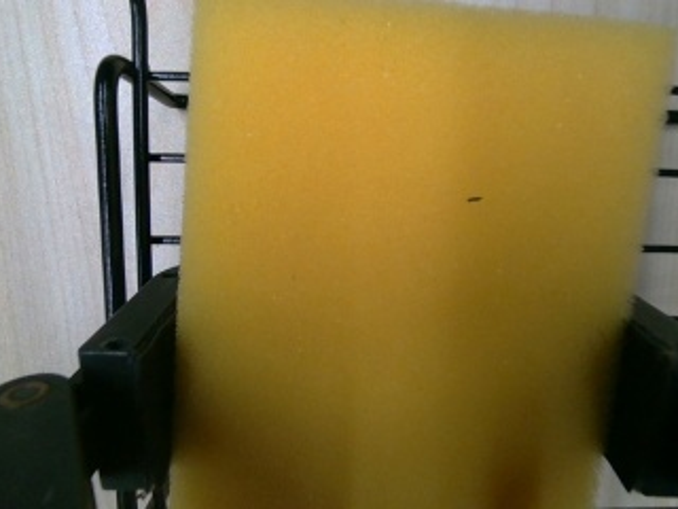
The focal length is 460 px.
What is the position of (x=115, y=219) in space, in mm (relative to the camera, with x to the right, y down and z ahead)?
(-46, -7, 94)

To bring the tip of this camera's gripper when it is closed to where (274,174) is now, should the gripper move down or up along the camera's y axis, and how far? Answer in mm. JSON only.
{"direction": "up", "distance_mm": 18}

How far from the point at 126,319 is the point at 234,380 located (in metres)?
0.019

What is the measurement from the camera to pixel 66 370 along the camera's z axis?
0.475 ft

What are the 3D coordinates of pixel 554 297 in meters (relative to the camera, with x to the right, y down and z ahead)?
(0.034, 0.007, 0.073)

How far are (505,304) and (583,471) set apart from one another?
35 mm

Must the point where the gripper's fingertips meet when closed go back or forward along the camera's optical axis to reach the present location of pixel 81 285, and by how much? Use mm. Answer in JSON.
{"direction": "forward", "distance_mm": 28}

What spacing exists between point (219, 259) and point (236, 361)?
1.6cm

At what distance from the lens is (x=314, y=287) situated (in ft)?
0.223

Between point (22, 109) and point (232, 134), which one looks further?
point (22, 109)

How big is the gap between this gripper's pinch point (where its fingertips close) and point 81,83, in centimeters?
10.0

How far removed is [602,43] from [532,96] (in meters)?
0.012

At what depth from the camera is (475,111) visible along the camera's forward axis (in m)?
0.065

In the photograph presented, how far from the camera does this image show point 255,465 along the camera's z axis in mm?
73

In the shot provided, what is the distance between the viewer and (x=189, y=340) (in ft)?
0.229

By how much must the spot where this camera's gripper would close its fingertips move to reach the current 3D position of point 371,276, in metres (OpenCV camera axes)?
(-0.002, -0.003, -0.044)

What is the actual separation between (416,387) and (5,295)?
0.134m

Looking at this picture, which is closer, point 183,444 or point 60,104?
point 183,444

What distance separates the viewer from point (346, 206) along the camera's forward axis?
0.066 metres

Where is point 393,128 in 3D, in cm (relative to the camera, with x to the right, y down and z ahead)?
(0.8, -1.8, 6.5)

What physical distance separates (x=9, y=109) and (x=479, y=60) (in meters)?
0.134

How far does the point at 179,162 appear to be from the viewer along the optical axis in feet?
0.447

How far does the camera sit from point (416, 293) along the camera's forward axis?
0.069 meters

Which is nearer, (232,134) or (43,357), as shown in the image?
(232,134)

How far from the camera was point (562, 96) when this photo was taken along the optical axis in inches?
2.59
